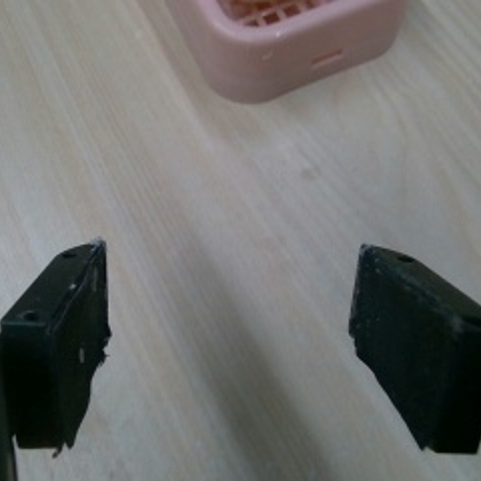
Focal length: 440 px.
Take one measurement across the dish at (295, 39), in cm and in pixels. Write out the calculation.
Actual size ~ 7.8 cm
Opposite edges: (193, 52), (381, 52)
Size in pixels = 381 - 193 = 188 px
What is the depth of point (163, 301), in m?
0.16
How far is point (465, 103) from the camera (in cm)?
17.3
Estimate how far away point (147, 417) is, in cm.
14.6
